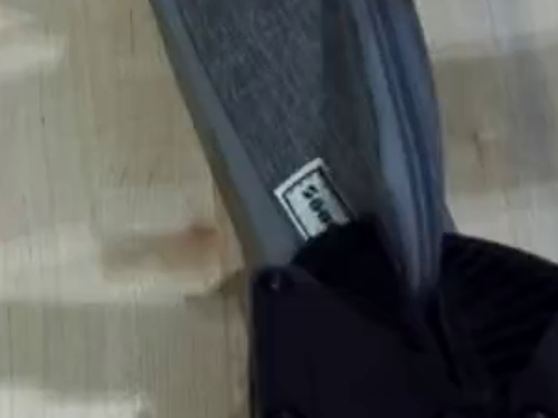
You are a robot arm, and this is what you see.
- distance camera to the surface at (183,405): 25.7 cm.
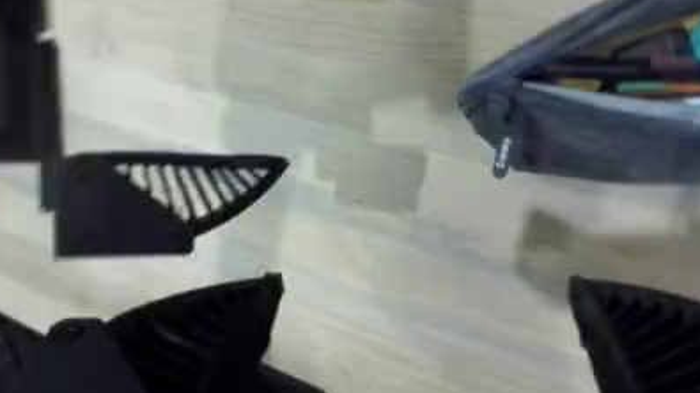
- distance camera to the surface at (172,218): 28.3 cm.
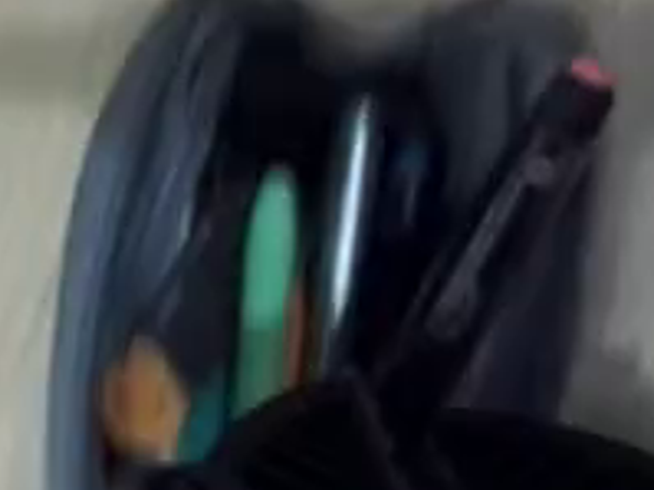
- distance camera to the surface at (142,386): 23.0 cm.
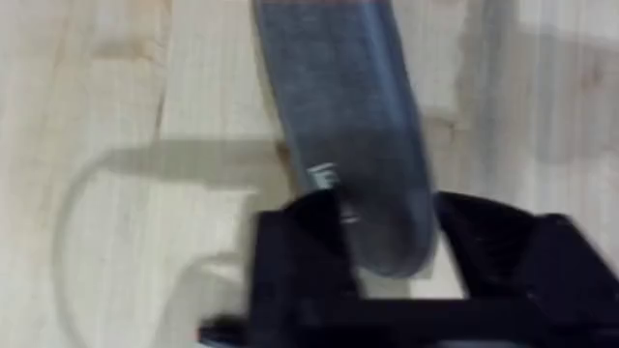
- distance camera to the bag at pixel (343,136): 20.1 cm.
